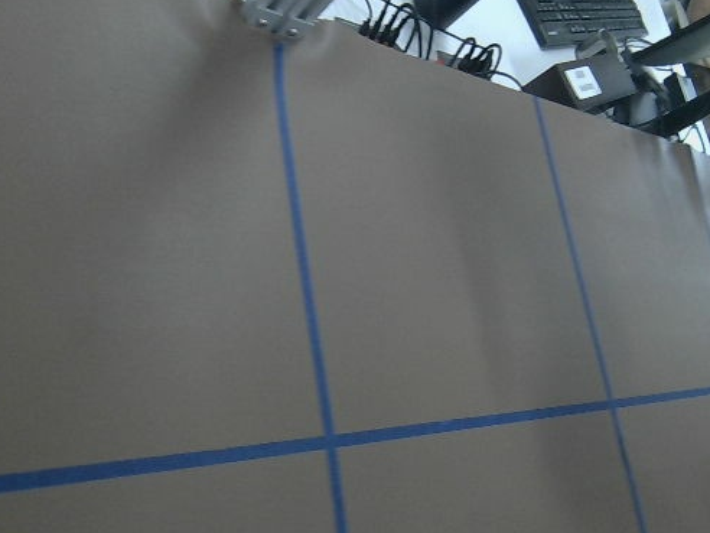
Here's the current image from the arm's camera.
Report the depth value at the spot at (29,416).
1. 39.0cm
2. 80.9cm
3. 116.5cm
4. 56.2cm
1
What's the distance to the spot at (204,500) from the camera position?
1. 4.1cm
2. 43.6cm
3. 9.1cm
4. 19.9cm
2
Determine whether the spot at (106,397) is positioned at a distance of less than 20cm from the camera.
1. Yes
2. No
2
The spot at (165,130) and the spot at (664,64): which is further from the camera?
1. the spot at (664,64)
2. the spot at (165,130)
1
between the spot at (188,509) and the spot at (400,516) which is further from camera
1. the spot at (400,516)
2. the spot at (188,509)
1
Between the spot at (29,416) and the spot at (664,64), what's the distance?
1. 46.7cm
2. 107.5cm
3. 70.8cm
2
